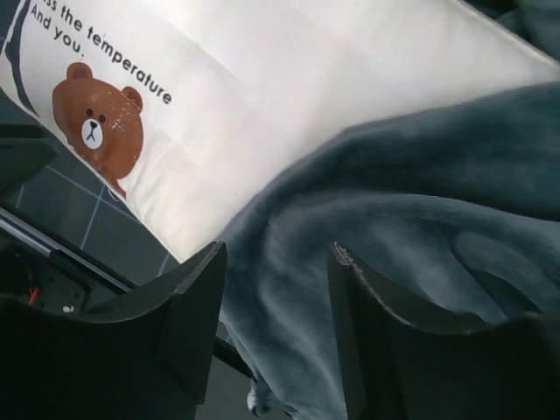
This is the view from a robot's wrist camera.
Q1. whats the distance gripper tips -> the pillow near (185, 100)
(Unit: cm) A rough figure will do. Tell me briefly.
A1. approx 16 centimeters

